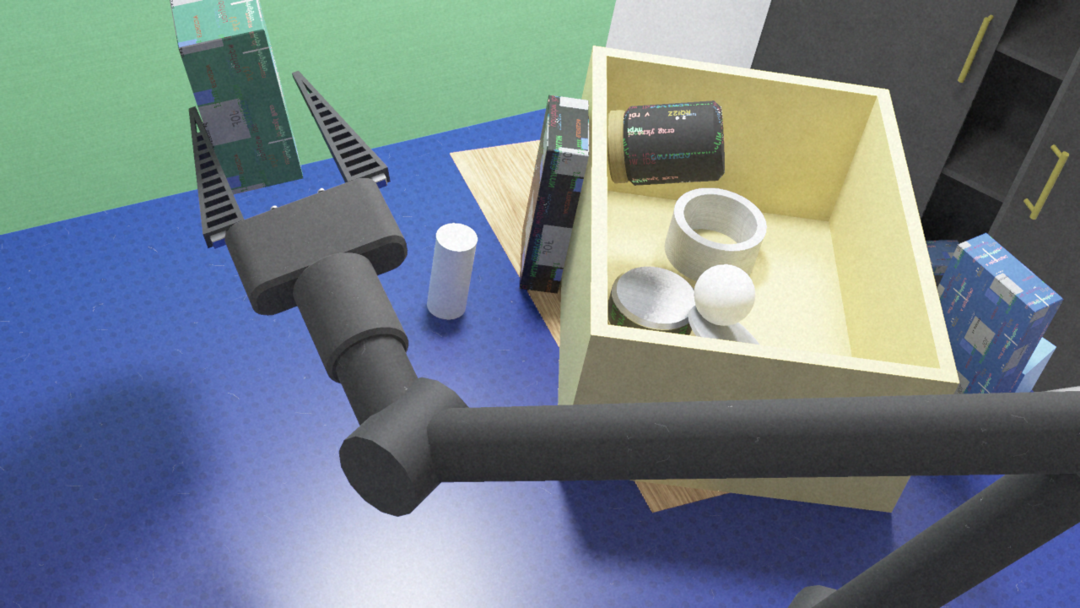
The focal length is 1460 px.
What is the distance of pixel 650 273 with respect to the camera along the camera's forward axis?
1.40 meters

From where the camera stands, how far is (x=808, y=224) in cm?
155.1

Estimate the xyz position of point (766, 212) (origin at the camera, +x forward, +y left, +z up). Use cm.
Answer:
(155.3, -24.2, 9.8)

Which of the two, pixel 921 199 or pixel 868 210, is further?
pixel 921 199

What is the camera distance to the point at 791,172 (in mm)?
1515

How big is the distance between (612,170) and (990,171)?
164.2cm

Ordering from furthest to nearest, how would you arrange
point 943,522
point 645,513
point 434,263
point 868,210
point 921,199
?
point 921,199
point 868,210
point 434,263
point 645,513
point 943,522

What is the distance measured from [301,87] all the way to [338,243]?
16.3cm

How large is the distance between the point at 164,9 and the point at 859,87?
731mm

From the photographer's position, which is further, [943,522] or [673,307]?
[673,307]

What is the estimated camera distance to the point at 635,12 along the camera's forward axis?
11.543ft

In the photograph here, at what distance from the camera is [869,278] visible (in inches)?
54.81

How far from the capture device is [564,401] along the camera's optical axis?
126.1 cm

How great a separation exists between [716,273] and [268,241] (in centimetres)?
50.5

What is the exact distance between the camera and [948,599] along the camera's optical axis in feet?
3.01

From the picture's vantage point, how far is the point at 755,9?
3612 mm

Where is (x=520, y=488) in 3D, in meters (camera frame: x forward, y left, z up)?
(1.240, 0.017, -0.157)
